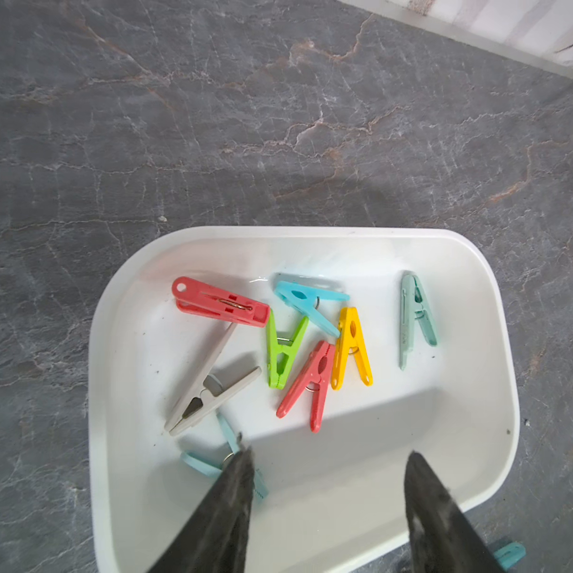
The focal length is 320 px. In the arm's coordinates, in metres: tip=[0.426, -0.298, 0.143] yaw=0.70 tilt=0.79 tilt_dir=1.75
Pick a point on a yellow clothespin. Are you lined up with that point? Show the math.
Yellow clothespin: pixel (352, 333)
Going straight down, the gripper lands at: (239, 404)
Gap right in the image ~ 0.078 m
Gap up in the image ~ 0.043 m
Image right, in the arm's axes = (cos(yaw), sin(yaw)) = (cos(0.70), sin(0.70)) = (0.765, 0.644)
Image up, in the arm's axes = (-sin(yaw), cos(yaw)) = (-0.644, 0.765)
Move = gap right * image right + gap up * image up = 0.078 * (0.765, 0.644) + 0.043 * (-0.644, 0.765) = (0.032, 0.083) m
Target = tip + move = (0.426, -0.298) + (0.032, 0.083) = (0.458, -0.215) m
Distance to move = sqrt(0.032**2 + 0.083**2) = 0.089 m
Lined up (within 0.02 m)? 0.089 >= 0.02, so no
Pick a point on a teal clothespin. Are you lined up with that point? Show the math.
Teal clothespin: pixel (415, 311)
Going straight down, the gripper lands at: (239, 404)
Gap right in the image ~ 0.135 m
Gap up in the image ~ 0.060 m
Image right, in the arm's axes = (cos(yaw), sin(yaw)) = (cos(0.70), sin(0.70)) = (0.765, 0.644)
Image up, in the arm's axes = (-sin(yaw), cos(yaw)) = (-0.644, 0.765)
Move = gap right * image right + gap up * image up = 0.135 * (0.765, 0.644) + 0.060 * (-0.644, 0.765) = (0.065, 0.133) m
Target = tip + move = (0.426, -0.298) + (0.065, 0.133) = (0.491, -0.165) m
Distance to move = sqrt(0.065**2 + 0.133**2) = 0.148 m
Lined up (within 0.02 m)? 0.148 >= 0.02, so no
